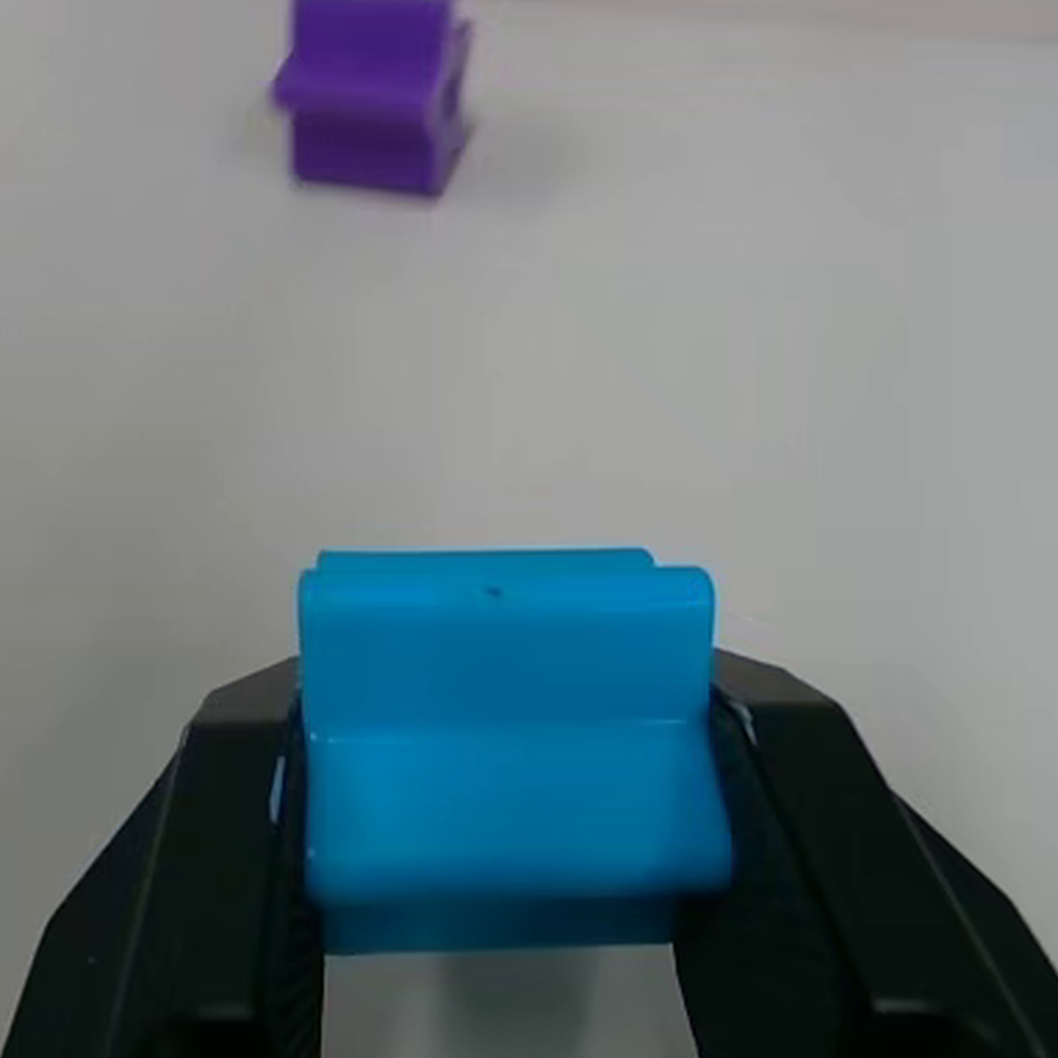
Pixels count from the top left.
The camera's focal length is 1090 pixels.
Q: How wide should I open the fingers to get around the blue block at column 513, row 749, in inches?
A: Roughly 1.1 in.
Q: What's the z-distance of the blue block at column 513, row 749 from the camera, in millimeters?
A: 77 mm, roughly.
